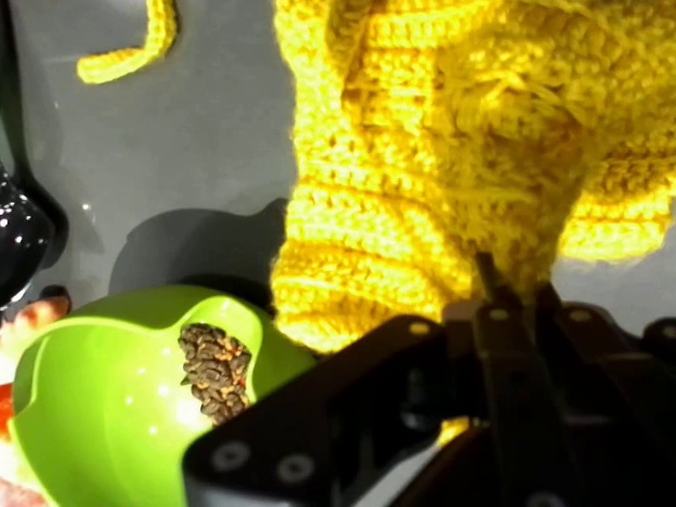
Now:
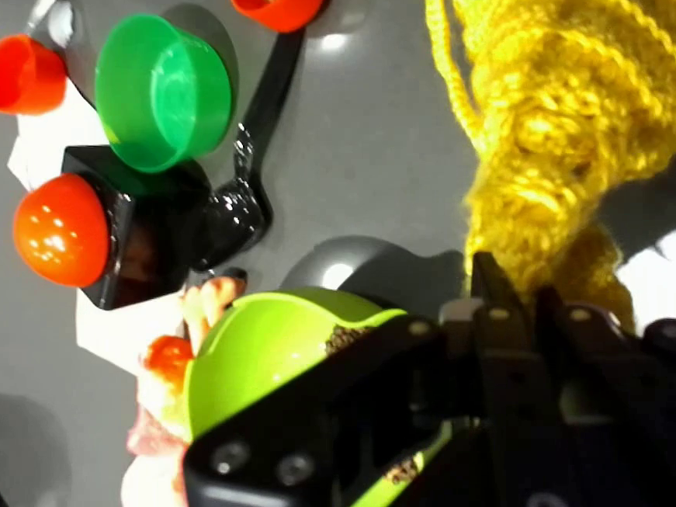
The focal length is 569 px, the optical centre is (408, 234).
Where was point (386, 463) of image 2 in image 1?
on the gripper
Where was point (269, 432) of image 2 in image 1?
on the gripper
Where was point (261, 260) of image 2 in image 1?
[80, 265]
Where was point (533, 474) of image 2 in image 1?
on the gripper
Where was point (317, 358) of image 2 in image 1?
[174, 361]
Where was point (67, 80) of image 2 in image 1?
out of view
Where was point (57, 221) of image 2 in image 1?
out of view
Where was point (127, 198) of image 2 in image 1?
out of view
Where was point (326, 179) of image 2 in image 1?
[108, 155]
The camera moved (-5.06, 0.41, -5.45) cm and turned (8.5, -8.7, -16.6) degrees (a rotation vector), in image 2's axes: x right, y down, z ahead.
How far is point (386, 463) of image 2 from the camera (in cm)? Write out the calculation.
In image 1: it moves with the camera, so can't triangulate
Depth by eye ≈ 11.4 cm
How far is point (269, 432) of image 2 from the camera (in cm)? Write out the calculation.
In image 1: it moves with the camera, so can't triangulate
Depth by eye ≈ 8.9 cm
